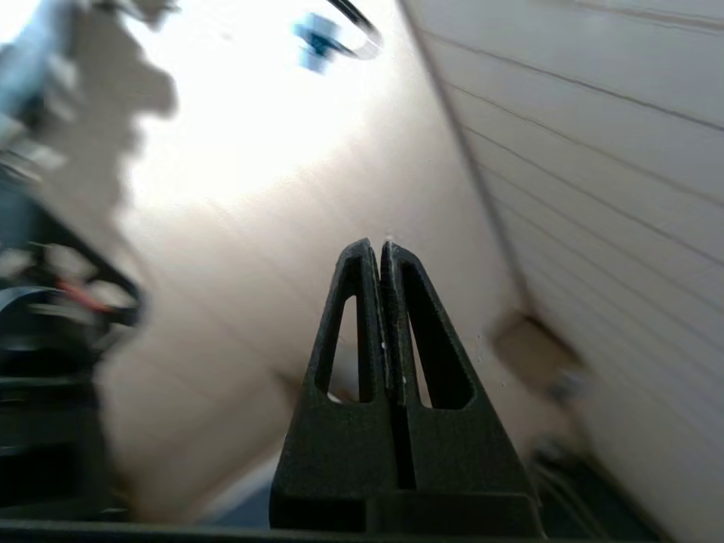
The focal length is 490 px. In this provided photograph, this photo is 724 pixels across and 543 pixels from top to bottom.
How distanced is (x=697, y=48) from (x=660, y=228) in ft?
1.083

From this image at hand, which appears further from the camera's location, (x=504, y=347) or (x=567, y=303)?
(x=504, y=347)

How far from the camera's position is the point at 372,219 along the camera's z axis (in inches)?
50.59

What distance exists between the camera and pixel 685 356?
98.5cm

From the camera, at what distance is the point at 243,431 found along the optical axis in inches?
52.58

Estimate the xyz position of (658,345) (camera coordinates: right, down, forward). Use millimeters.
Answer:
(625, 156, 1054)

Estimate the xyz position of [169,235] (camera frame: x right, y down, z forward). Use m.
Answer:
(-0.446, -0.084, 1.099)

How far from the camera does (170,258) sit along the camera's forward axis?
112.9 cm

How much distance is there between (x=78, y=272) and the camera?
16.34 inches

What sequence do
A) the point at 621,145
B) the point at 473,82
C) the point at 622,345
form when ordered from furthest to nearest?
the point at 622,345
the point at 473,82
the point at 621,145

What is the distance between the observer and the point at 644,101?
0.628m

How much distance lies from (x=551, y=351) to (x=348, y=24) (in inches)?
47.24

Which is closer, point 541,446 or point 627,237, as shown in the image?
point 627,237

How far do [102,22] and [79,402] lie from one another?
780 millimetres

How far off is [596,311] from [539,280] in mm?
233

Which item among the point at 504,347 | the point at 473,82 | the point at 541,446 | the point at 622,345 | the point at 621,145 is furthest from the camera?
the point at 541,446

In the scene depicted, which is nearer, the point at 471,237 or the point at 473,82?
the point at 473,82

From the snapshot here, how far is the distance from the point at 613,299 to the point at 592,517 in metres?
1.832

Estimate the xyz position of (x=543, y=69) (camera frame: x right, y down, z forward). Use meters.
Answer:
(0.278, -0.313, 0.761)

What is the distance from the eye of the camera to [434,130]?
3.990 feet

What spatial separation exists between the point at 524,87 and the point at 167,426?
1.276 m

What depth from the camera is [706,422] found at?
1.097m

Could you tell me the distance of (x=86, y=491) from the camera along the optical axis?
32.3 cm
